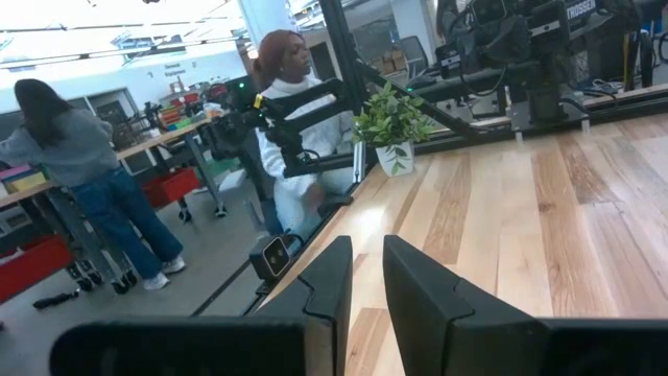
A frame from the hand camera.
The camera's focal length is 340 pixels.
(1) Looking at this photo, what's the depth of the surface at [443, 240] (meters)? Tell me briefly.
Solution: The surface at [443, 240] is at a depth of 0.433 m.
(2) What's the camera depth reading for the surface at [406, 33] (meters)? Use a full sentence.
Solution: From where the picture was taken, the surface at [406, 33] is about 4.194 m away.
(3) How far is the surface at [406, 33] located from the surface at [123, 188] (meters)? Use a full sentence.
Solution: The surface at [123, 188] lies at a distance from the surface at [406, 33] of about 3.565 m.
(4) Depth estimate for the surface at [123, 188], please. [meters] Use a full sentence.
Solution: The camera is separated from the surface at [123, 188] by 2.246 m.
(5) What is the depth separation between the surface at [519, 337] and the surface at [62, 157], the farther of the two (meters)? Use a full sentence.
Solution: The additional distance from the camera to the surface at [62, 157], beyond the surface at [519, 337], is 1.980 m.
